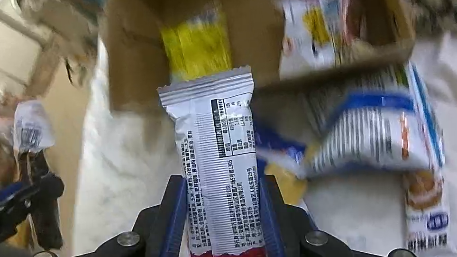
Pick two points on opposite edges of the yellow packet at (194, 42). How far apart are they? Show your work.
Actual size ≈ 7.3 cm
Endpoints: (165, 50), (228, 35)
Apparent size = √((228 − 165)² + (50 − 35)²) = 65 px
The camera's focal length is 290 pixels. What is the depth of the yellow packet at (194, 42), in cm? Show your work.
Distance from the camera = focal length × actual size / apparent size = 290 × 7.3 / 65 = 32.6 cm
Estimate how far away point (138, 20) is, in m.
0.340
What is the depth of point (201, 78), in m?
0.132
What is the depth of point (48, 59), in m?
2.252
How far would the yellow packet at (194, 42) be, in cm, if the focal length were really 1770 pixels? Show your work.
Distance from the camera = focal length × actual size / apparent size = 1770 × 7.3 / 65 = 198.8 cm
